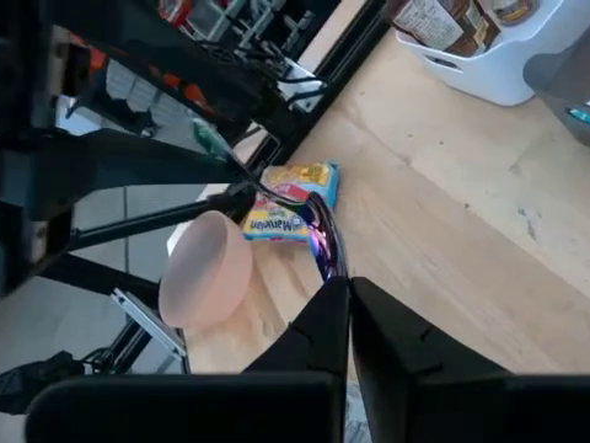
Prompt: Could you check which is nearer to the camera, point (210,277) or point (347,326)?
Response: Point (347,326).

Prompt: Depth reading at point (79,187)? A rough figure will do.
Response: 16 cm.

Prompt: Estimate the distance between the camera and point (323,65). A rough figure will do.
Response: 62 cm.

Prompt: Which is the more faraway one, point (523,196) or point (294,90)?
Response: Point (294,90).

